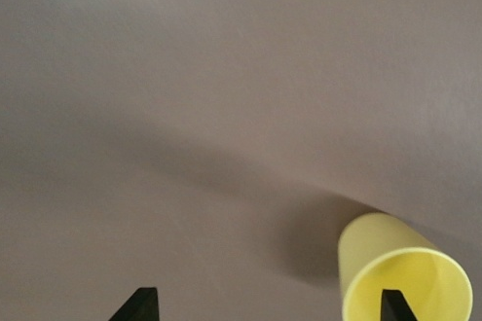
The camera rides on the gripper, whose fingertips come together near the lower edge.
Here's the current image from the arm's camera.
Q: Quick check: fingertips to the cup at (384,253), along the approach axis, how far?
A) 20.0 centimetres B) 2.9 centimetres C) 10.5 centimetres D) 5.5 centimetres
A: B)
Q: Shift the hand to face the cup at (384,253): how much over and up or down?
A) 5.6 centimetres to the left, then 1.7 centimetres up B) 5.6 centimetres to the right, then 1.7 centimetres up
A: B)
